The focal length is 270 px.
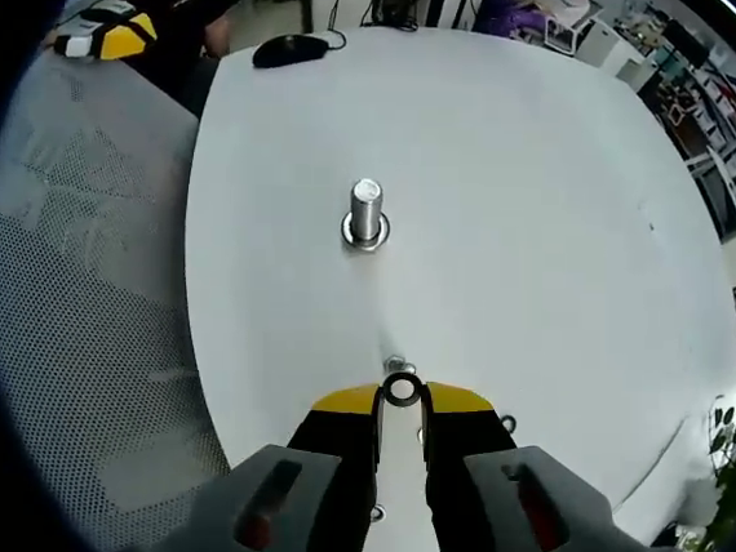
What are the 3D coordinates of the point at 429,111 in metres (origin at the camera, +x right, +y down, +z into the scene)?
(0.067, -0.190, 0.267)

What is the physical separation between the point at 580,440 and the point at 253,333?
31.9cm

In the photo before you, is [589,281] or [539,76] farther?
[539,76]

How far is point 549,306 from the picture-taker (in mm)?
208

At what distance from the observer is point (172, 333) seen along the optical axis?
0.200 meters

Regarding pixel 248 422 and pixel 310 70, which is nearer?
pixel 248 422

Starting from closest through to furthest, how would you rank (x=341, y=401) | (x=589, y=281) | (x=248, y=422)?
(x=341, y=401), (x=248, y=422), (x=589, y=281)

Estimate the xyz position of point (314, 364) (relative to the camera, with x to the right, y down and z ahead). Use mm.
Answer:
(-40, 65, 190)

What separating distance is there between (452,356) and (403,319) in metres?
0.048

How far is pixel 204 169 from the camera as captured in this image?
0.236 meters

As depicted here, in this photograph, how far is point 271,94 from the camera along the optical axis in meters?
0.271

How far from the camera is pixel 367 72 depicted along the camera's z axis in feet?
0.942

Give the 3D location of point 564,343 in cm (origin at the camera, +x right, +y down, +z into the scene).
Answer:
(18.0, 6.5, 19.8)

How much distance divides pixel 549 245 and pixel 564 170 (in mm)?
125

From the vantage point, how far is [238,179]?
9.13 inches

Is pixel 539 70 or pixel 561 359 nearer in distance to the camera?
pixel 561 359

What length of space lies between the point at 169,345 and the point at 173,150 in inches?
8.61

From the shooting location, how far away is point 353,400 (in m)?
0.094

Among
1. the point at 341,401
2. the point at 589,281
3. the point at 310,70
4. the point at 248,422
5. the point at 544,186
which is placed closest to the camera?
the point at 341,401

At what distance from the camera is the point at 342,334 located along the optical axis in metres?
0.197

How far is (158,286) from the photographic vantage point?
208 mm

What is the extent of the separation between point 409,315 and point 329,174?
14.3 centimetres

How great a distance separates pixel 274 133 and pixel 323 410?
0.270m
